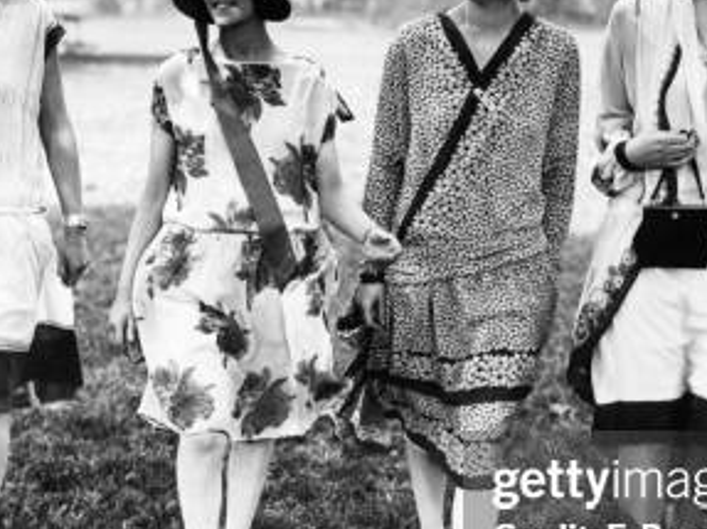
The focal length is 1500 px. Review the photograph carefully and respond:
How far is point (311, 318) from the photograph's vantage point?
439 centimetres

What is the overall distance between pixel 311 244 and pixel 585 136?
1366cm

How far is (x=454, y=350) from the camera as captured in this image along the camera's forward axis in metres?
4.23

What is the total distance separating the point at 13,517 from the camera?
17.5ft

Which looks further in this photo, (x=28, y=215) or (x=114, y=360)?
(x=114, y=360)

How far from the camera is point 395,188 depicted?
14.2 feet

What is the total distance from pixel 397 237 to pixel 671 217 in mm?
764

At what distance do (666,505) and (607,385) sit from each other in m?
0.50

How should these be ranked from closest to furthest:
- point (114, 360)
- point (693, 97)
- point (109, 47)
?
point (693, 97) < point (114, 360) < point (109, 47)

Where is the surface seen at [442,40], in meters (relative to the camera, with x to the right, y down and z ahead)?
(0.25, -0.63, 4.23)

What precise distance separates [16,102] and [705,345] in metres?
2.08

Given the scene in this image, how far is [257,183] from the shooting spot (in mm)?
4218

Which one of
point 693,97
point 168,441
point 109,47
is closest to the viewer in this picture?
point 693,97

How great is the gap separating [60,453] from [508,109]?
110 inches

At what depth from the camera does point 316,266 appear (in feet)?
14.4

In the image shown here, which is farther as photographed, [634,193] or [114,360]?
[114,360]

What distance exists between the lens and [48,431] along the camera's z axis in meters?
6.38

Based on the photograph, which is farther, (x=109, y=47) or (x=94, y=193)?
(x=109, y=47)

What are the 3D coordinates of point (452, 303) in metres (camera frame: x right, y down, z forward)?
(0.28, 0.11, 4.23)

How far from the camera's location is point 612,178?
4.20 metres

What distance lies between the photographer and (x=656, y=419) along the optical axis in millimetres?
4186

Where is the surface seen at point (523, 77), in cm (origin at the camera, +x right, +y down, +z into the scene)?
(47, -52, 419)

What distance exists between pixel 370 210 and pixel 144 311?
72 cm
